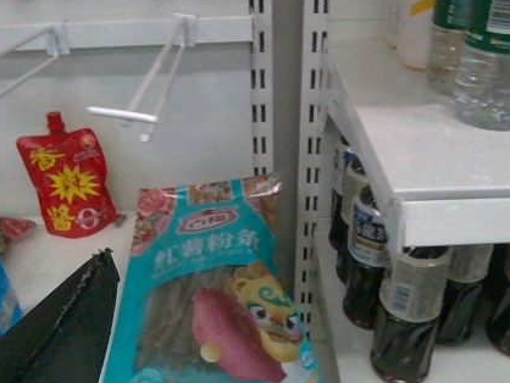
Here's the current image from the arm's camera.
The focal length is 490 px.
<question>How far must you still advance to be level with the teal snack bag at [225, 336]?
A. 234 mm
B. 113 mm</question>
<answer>A.</answer>
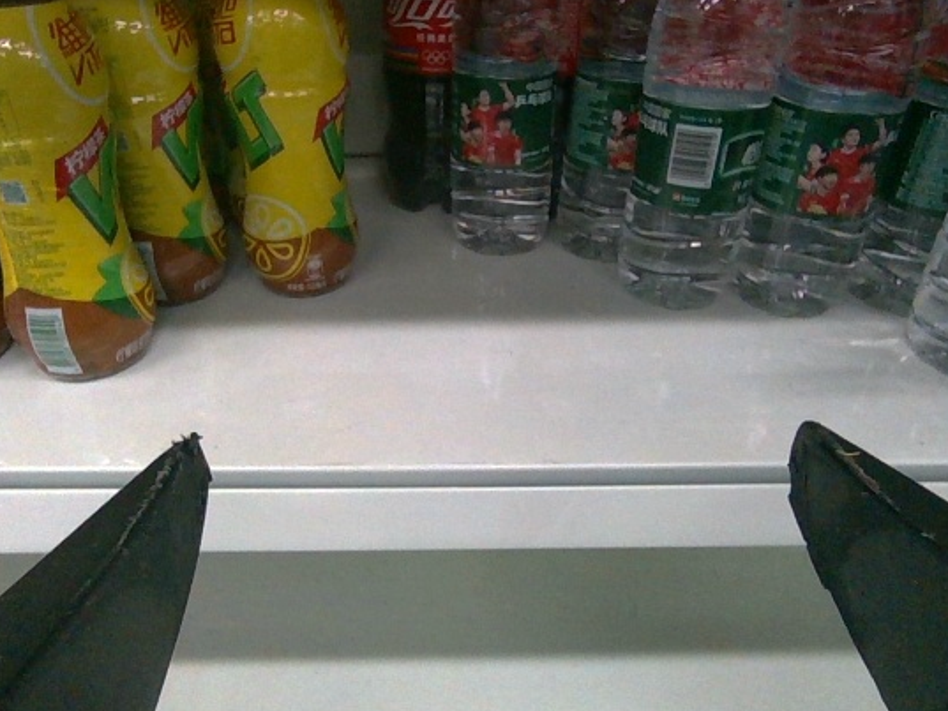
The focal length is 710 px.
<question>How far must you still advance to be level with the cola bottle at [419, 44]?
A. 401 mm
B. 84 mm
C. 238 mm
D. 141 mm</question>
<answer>A.</answer>
